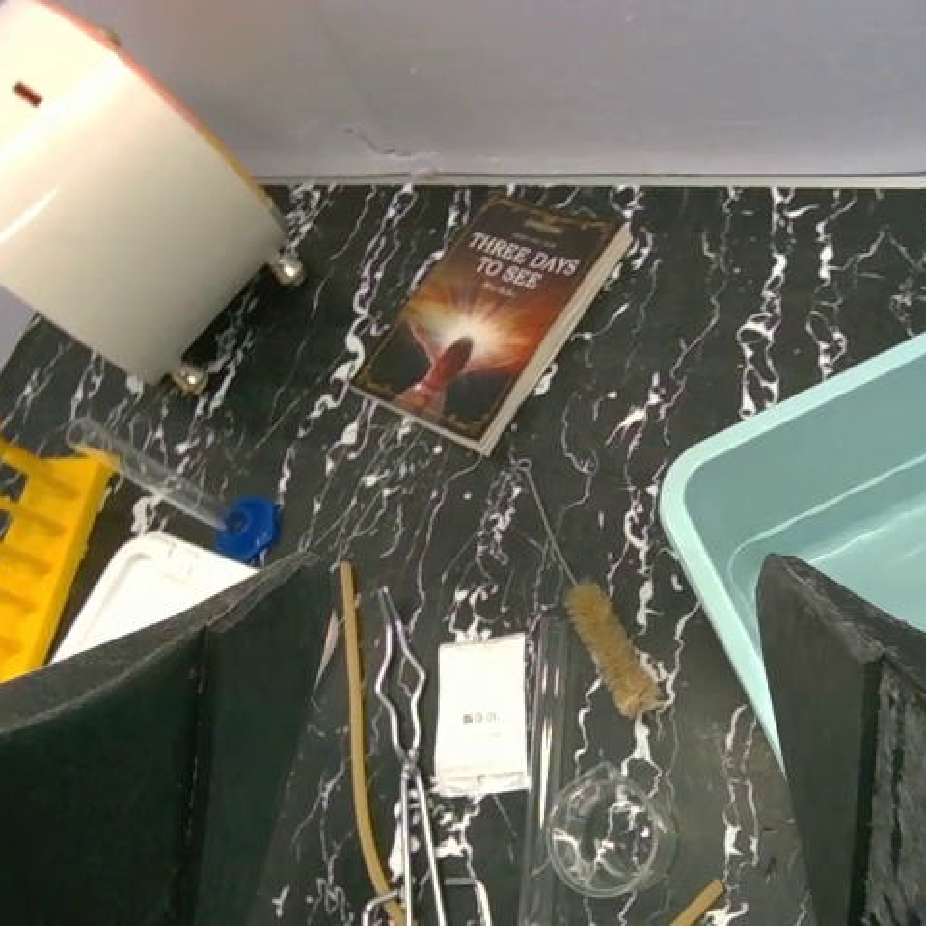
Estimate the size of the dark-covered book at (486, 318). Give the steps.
Physical span ≈ 20.5 cm
Edge pixels: (419, 419), (558, 213)
Span in pixels = √((558 − 419)² + (419 − 213)²) = 249 px
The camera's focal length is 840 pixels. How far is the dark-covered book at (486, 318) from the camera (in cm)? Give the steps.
Distance from the camera = focal length × physical span / span in pixels = 840 × 20.5 / 249 = 69.2 cm
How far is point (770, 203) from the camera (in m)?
0.637
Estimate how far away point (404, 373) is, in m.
0.654
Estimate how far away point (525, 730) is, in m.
0.513
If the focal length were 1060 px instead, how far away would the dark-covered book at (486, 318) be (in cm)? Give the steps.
Distance from the camera = focal length × physical span / span in pixels = 1060 × 20.5 / 249 = 87.3 cm
